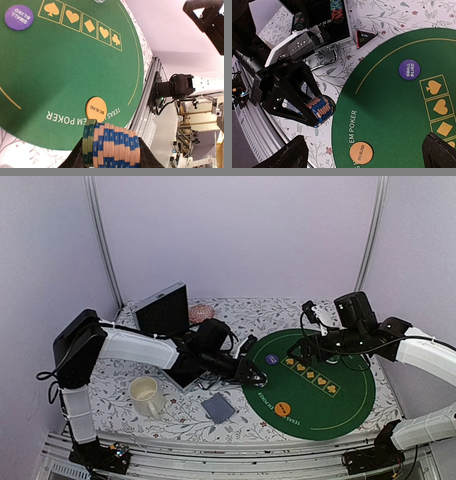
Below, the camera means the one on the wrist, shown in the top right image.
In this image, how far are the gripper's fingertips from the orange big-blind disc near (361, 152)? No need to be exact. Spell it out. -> twenty centimetres
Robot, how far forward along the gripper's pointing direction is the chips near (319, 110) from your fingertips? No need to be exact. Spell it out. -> nine centimetres
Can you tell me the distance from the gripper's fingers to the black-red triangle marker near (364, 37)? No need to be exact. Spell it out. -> thirty centimetres
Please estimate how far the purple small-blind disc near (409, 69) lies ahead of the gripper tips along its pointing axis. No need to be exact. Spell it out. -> twenty-one centimetres
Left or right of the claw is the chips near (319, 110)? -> left
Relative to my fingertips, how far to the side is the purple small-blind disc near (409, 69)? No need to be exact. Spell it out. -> ten centimetres to the right
